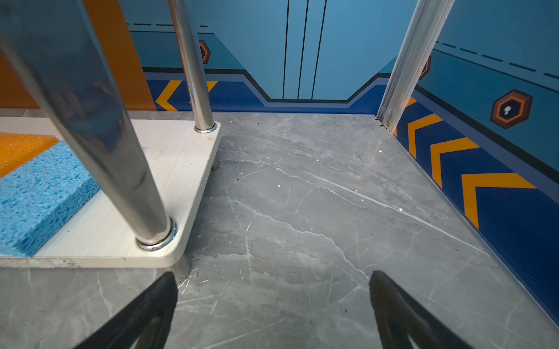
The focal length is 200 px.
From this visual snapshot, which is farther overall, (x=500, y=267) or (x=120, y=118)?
(x=500, y=267)

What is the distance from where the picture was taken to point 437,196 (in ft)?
0.944

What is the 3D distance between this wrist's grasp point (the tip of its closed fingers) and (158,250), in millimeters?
100

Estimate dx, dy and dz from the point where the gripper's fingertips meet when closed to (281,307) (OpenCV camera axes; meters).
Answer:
(0.009, 0.070, 0.087)

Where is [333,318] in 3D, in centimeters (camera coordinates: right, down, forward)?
(5.5, 12.6, 17.7)

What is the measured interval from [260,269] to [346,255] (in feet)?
0.319

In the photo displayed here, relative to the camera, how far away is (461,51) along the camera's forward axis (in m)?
0.335

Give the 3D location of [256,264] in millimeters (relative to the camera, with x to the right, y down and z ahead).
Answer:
(-17, 95, 209)

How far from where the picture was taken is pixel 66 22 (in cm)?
7.5

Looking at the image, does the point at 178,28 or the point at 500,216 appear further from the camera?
the point at 500,216

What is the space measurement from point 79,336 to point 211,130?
0.734 ft

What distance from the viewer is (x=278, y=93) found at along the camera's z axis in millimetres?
485

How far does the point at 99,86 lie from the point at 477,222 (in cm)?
46.4

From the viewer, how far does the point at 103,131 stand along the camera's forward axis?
0.314ft

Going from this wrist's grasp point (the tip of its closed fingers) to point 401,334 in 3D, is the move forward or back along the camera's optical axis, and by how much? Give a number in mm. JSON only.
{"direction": "back", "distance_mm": 17}

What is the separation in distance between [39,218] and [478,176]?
0.514 metres

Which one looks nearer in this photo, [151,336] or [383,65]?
[151,336]

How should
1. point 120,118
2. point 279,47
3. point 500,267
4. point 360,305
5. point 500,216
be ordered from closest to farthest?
point 120,118
point 360,305
point 500,267
point 500,216
point 279,47

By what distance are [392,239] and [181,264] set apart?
234 millimetres

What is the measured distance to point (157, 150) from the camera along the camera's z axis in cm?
23.8

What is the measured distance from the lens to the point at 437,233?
0.793ft

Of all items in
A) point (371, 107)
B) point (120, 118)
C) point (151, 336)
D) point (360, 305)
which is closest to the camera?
point (151, 336)

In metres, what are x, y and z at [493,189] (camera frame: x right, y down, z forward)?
(0.316, 0.028, 0.280)

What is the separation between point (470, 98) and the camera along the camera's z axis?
0.316m

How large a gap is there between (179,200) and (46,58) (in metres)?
0.129

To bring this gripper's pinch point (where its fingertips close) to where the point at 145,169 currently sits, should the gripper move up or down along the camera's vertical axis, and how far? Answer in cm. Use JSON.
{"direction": "up", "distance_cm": 5.0}

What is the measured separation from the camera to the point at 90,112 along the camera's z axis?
0.089m
